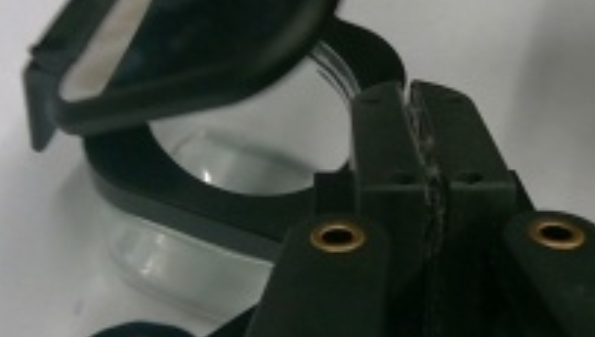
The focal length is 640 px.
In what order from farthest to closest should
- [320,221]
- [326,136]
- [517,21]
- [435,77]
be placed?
[517,21]
[435,77]
[326,136]
[320,221]

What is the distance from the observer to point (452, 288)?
0.086 metres

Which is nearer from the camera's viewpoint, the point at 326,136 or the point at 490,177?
the point at 490,177

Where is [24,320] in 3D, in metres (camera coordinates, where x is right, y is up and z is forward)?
(-0.085, -0.048, 0.211)

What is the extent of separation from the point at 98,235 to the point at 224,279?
1.83 inches

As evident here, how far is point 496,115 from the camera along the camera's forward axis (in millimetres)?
285

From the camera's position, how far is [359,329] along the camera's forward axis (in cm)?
6.3

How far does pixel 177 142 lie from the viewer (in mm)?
252

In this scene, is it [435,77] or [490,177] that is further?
[435,77]

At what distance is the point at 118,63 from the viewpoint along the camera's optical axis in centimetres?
14.8

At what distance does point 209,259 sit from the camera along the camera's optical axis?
0.741 feet

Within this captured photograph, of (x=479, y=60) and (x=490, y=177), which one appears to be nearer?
(x=490, y=177)

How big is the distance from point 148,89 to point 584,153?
217 millimetres

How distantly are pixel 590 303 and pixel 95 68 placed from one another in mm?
124

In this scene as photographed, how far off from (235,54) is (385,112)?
3.6cm

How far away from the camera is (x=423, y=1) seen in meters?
0.314

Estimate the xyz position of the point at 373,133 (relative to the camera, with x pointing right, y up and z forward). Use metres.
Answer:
(0.012, 0.006, 0.101)

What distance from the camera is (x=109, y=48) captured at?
0.153m

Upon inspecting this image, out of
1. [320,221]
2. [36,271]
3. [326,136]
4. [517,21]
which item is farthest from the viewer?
[517,21]

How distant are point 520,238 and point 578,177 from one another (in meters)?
0.225

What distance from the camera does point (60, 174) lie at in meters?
0.237

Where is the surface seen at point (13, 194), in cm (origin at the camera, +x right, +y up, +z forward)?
(-9.8, -0.9, 23.1)

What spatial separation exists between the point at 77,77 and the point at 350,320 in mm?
113
